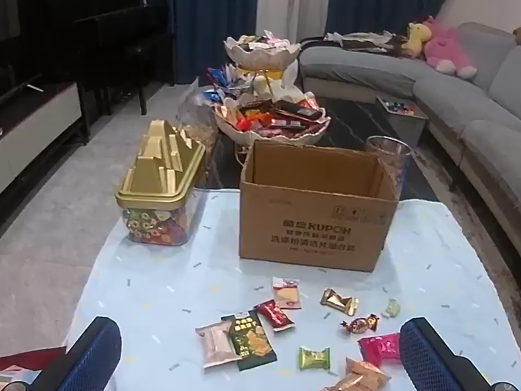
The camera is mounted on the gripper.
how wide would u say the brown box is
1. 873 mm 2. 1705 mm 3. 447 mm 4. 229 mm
4.
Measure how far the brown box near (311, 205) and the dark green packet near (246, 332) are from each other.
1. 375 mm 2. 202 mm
2.
